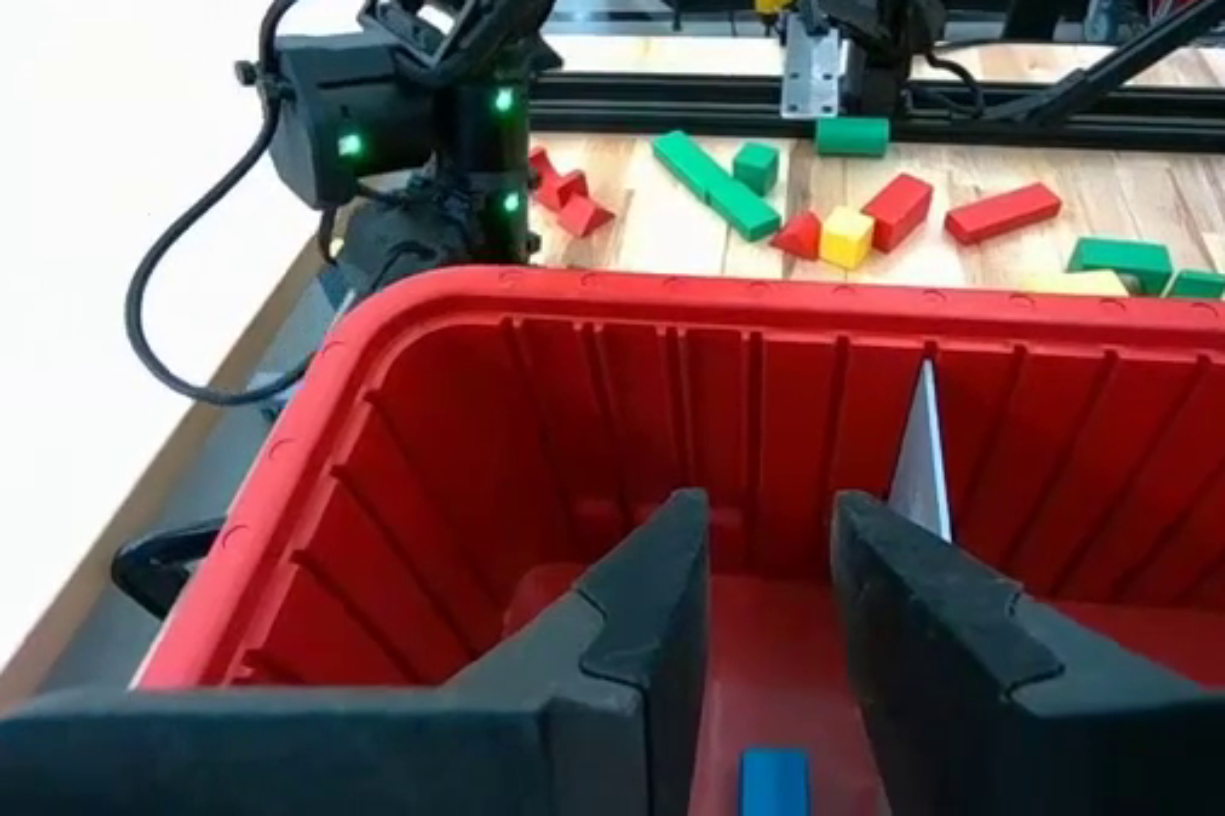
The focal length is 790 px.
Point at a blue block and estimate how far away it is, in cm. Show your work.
Location: (771, 763)
Opposite edges: (742, 782), (807, 782)
Apparent size = 807 - 742 = 65 px
Actual size ~ 2.8 cm
Depth = focal length * actual size / apparent size = 790 * 2.8 / 65 = 34.0 cm
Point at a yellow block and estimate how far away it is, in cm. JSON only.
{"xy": [850, 226], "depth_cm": 58.1}
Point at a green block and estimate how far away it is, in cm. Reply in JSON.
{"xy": [1131, 257], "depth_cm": 55.2}
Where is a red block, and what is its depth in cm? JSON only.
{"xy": [1027, 207], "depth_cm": 61.1}
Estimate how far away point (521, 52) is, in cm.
40.2
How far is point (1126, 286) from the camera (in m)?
0.549
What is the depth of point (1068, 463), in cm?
32.1
